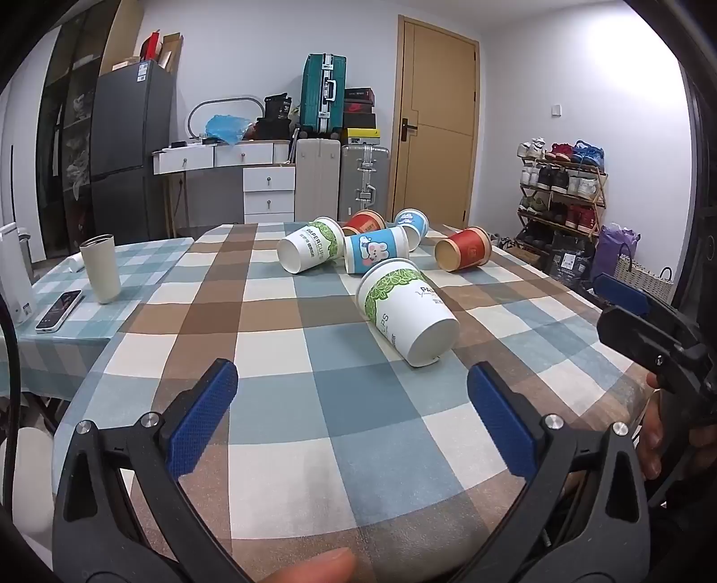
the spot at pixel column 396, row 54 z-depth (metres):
1.91
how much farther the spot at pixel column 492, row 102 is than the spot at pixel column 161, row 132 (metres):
0.68
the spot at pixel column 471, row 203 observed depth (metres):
2.77
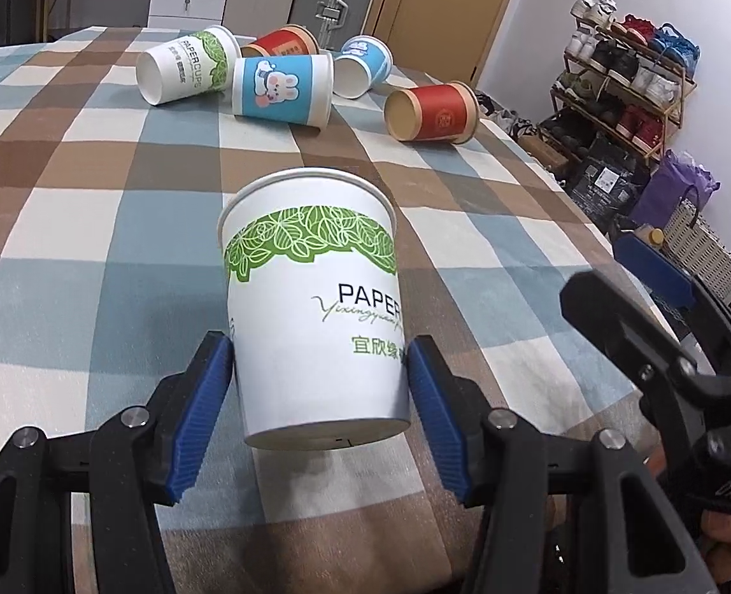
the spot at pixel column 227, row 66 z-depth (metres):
0.30
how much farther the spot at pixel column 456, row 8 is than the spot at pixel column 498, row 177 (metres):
1.64
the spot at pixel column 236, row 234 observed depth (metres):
0.13
